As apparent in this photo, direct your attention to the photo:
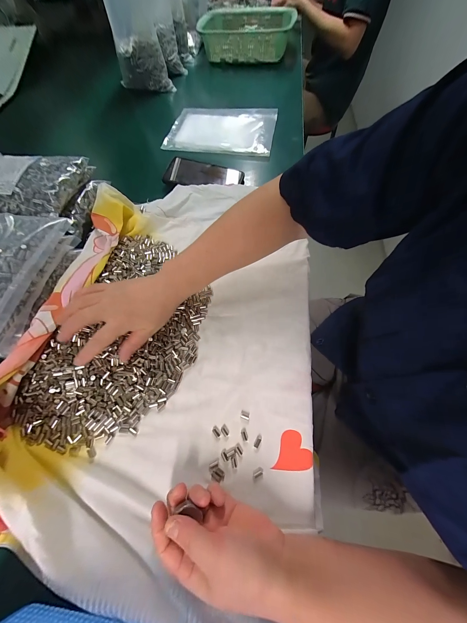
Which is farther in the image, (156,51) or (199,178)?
(156,51)

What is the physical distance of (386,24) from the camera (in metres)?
0.792

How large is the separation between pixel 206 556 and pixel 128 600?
0.305 feet

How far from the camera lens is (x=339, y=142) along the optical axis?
23.1 cm

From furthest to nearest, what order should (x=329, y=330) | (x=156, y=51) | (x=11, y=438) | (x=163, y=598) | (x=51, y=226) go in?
(x=156, y=51), (x=329, y=330), (x=51, y=226), (x=11, y=438), (x=163, y=598)

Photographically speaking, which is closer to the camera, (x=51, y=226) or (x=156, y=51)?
(x=51, y=226)

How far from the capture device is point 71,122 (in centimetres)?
90.8

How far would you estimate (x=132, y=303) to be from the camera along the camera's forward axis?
0.910ft

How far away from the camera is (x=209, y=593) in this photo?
0.173 metres

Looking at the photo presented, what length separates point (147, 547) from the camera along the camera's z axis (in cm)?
22.1

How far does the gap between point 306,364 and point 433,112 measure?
26.3cm

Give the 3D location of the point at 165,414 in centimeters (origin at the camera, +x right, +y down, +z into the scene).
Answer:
(-8.7, 13.1, 28.4)

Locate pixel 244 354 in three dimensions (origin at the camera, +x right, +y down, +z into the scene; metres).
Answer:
(0.015, 0.061, 0.313)

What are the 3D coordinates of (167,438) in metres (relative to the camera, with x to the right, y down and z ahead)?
(-0.081, 0.156, 0.273)

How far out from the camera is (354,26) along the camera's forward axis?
71.0 centimetres

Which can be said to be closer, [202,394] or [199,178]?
[202,394]

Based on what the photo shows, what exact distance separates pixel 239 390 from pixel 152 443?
123 millimetres

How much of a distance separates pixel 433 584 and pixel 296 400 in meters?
0.173

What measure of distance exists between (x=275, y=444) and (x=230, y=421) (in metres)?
0.060

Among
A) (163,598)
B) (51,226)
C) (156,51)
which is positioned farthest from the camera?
(156,51)

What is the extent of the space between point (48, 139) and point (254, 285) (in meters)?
1.181

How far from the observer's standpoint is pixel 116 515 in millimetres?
234

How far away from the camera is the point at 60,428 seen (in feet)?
0.908
